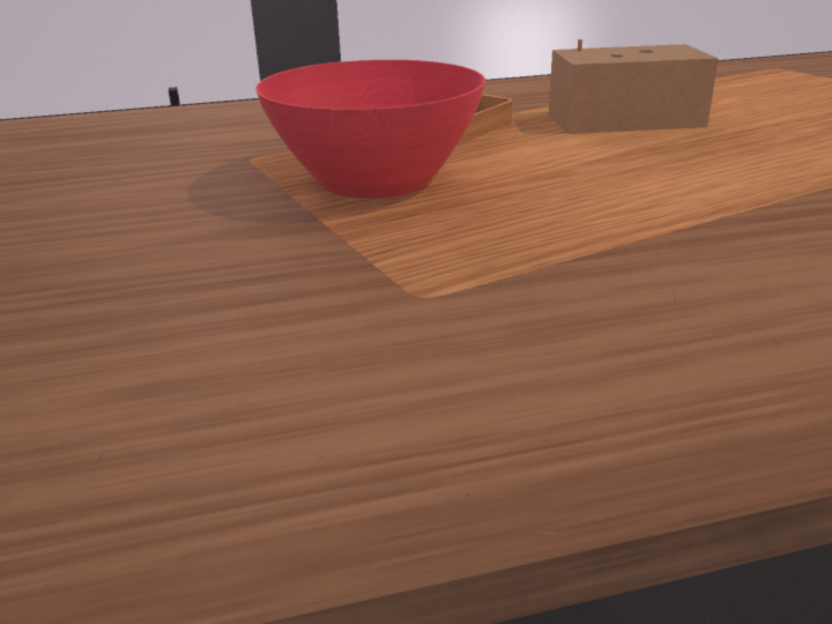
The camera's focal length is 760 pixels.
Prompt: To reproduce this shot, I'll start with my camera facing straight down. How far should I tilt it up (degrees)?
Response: 61

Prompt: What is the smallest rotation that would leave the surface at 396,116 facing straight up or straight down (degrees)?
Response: 77

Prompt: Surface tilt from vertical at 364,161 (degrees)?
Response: 31

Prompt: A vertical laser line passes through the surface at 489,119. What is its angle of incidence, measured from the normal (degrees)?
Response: 90

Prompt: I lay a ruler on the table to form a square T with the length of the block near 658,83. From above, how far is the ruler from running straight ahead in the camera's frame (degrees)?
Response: 5

